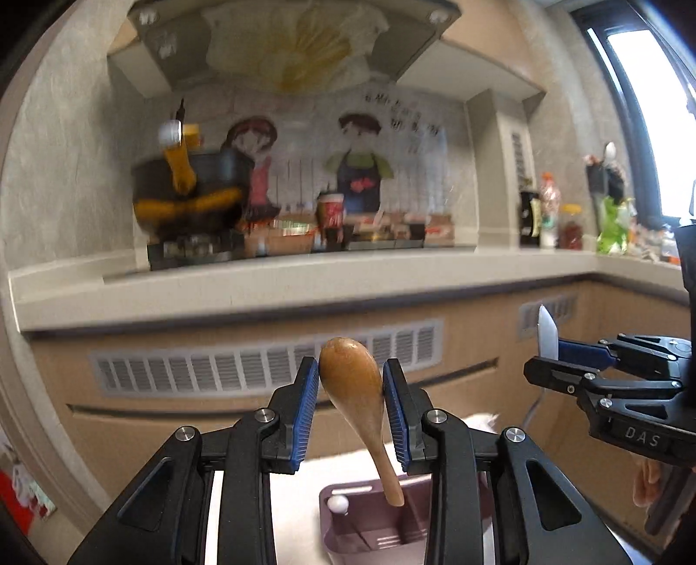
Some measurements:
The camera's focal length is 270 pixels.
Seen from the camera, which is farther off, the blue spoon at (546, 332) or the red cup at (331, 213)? The red cup is further.
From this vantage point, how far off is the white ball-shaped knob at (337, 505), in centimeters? Its depth is about 20.5 centimeters.
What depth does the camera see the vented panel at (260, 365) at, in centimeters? I'd estimate 34.5 centimeters.
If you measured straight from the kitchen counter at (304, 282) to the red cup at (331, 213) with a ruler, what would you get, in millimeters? About 545 millimeters.
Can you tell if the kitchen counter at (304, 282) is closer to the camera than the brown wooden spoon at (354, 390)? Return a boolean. false
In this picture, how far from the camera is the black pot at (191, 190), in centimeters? Roughly 39.7 centimeters from the viewpoint.
